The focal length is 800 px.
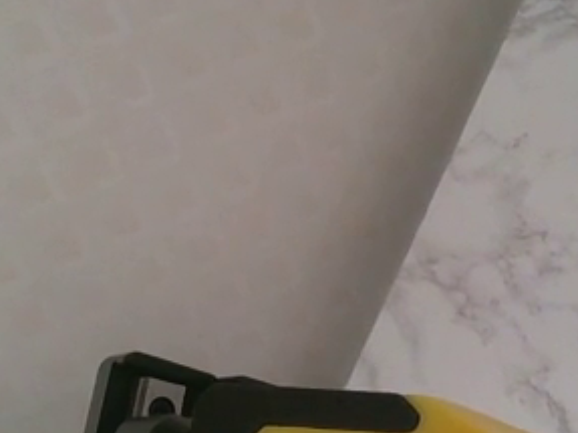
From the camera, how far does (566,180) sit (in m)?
0.563

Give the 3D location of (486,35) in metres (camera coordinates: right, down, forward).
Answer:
(0.185, -0.168, 0.753)

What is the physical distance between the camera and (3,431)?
0.640m

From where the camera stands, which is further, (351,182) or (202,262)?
(351,182)

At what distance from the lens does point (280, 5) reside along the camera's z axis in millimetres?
660

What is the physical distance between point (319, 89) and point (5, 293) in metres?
0.303

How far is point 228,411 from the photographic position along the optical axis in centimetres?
12.6

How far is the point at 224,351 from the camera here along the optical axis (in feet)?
2.336

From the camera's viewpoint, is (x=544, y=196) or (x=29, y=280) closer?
(x=544, y=196)

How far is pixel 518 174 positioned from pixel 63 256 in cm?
35.7

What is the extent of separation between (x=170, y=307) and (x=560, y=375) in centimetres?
32.9

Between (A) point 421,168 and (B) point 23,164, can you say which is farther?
(A) point 421,168

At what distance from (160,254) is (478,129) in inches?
11.19

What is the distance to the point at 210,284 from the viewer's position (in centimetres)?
69.0

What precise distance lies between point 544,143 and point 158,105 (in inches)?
11.67

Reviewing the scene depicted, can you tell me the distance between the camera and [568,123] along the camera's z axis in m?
0.581

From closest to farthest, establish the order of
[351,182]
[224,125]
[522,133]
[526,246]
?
[526,246]
[522,133]
[224,125]
[351,182]

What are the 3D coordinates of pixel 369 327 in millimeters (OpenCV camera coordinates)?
(80, 110, 775)

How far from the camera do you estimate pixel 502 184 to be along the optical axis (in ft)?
2.034

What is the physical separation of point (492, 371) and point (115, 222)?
313mm

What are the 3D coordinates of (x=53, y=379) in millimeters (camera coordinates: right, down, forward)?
(-191, 133, 648)

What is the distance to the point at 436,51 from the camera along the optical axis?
733 millimetres

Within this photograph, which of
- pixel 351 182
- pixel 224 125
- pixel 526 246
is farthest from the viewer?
pixel 351 182
